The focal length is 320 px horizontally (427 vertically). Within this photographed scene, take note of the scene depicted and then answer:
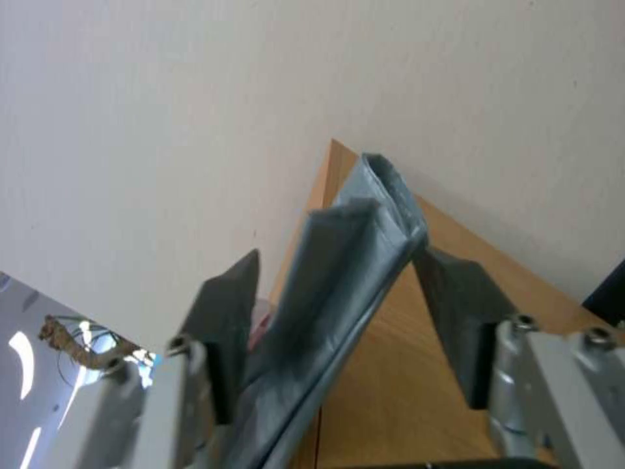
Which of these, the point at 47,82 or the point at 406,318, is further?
the point at 47,82

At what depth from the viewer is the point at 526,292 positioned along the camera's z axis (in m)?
0.356

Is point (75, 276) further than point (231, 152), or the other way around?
point (75, 276)

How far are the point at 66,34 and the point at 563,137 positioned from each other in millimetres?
624

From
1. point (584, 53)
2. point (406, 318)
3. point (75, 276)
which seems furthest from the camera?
point (75, 276)

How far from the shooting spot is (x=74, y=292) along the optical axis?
551mm

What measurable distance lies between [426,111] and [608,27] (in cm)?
19.4

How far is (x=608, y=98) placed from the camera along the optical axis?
1.192 feet

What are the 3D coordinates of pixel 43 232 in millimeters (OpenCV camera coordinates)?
(-437, -5, 509)

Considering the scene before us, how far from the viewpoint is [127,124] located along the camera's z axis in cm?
43.0

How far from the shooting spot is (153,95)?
41.3 centimetres

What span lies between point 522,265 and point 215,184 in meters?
0.441

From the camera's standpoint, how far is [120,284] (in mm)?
533

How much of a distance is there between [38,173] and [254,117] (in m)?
0.344

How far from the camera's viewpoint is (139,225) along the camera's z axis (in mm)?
487

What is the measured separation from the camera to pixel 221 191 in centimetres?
45.2

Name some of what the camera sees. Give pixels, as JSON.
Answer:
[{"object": "bag", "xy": [351, 260]}]

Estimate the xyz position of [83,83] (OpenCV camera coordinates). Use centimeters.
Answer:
(-30.4, -15.3, 41.5)
